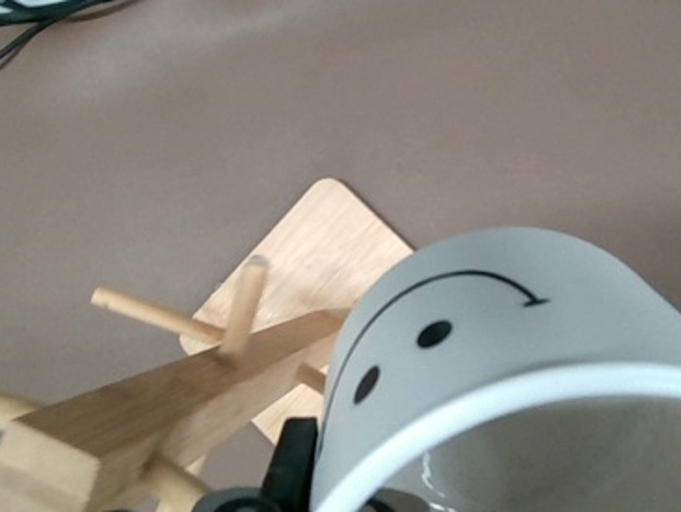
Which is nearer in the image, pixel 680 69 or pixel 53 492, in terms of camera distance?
pixel 53 492

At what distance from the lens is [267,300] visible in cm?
50.2

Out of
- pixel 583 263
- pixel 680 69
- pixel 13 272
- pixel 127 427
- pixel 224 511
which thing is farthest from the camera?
pixel 13 272

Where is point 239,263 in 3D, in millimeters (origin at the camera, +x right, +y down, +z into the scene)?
(-71, 5, 513)

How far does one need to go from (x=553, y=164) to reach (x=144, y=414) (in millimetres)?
347

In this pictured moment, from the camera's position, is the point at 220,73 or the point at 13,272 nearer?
the point at 220,73

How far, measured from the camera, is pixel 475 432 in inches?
7.78

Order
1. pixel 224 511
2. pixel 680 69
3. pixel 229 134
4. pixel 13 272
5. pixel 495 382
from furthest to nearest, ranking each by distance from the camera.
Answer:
pixel 13 272, pixel 229 134, pixel 680 69, pixel 224 511, pixel 495 382

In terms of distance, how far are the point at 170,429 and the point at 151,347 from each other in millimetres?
333

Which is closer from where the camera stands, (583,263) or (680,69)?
(583,263)

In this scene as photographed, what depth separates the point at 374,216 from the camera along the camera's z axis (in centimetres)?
48.8

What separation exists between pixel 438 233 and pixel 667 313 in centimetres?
36.1

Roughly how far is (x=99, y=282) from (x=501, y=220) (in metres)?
0.292

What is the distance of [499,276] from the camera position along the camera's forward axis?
0.462 feet

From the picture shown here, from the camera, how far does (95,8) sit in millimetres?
532

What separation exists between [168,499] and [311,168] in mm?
333

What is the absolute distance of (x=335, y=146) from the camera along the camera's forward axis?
50.0 cm

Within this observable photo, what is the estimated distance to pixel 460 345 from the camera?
0.386 feet

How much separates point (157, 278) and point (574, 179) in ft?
0.981

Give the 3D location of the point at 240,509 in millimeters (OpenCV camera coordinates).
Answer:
(-16, 42, 123)

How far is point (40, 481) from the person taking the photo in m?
0.175

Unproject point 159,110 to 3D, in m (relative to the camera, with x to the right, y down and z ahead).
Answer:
(-0.132, -0.106, 0.524)

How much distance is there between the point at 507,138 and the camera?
0.478 m
